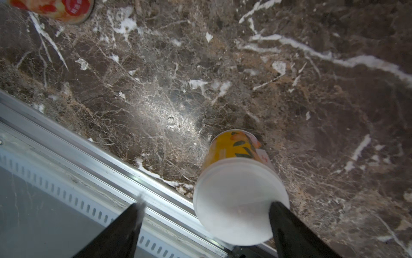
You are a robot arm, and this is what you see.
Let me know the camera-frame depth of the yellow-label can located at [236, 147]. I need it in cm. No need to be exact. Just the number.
11
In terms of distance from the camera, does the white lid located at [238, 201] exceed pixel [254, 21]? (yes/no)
No
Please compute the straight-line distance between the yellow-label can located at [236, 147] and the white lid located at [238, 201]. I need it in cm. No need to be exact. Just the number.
4
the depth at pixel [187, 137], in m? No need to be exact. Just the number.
0.17
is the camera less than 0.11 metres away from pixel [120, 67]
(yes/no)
No
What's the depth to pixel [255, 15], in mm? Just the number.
128
